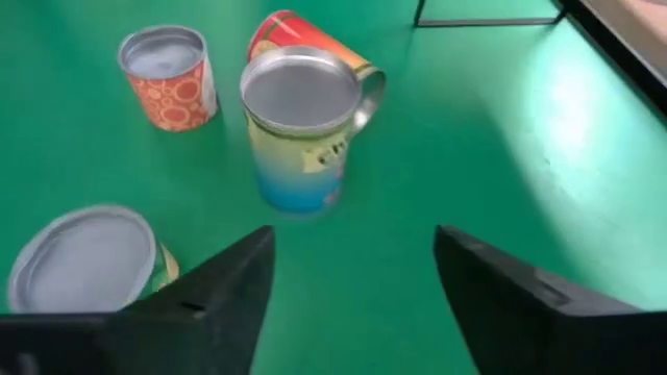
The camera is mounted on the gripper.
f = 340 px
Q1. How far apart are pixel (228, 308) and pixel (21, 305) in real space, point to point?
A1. about 5.7 inches

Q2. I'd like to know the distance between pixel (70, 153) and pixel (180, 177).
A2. about 3.6 inches

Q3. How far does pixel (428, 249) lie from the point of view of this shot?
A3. about 9.8 inches

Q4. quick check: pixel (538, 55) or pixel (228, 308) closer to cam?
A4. pixel (228, 308)

